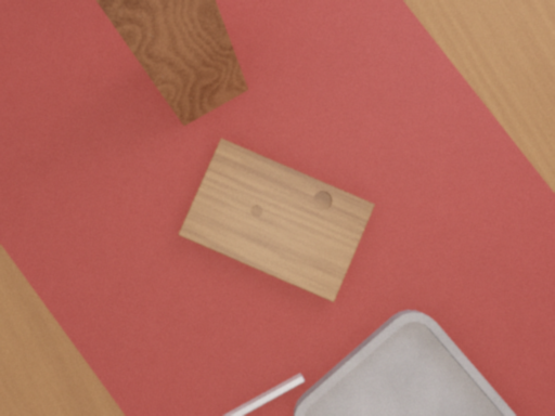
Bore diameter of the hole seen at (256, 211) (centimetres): 0.9
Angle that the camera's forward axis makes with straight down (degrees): 3
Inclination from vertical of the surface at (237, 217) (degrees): 90
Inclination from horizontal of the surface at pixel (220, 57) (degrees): 72
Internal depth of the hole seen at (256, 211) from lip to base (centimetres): 0.4
